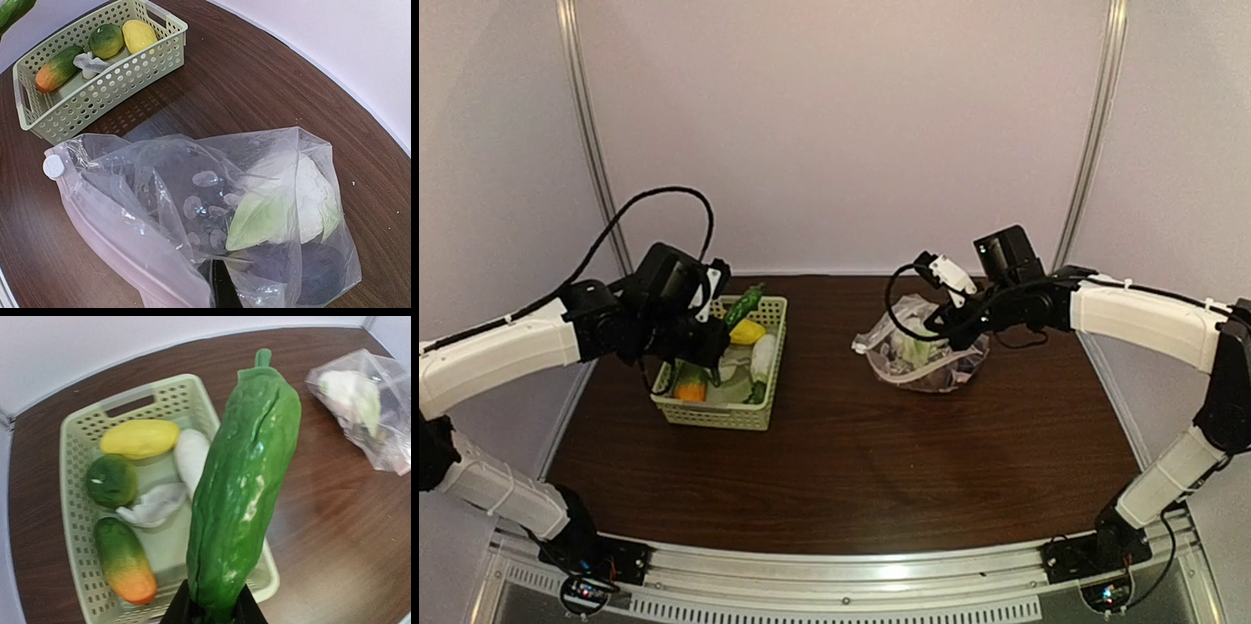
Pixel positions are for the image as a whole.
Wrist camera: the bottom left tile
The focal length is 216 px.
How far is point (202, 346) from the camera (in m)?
0.42
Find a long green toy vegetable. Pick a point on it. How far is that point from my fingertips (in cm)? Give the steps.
Where the fingertips would meet: pixel (213, 588), depth ≈ 9.3 cm
Long green toy vegetable: pixel (244, 489), depth ≈ 7.5 cm
Forward = object depth - fingertip depth = 7.5 - 9.3 = -1.8 cm
Right of the fingertips ≈ 1.1 cm
Down from the fingertips ≈ -4.8 cm
Total distance = sqrt(forward^2 + right^2 + down^2) = sqrt((-1.8)^2 + 1.1^2 + (-4.8)^2) = 5.2 cm
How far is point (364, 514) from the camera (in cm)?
29.0
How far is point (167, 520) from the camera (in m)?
0.29
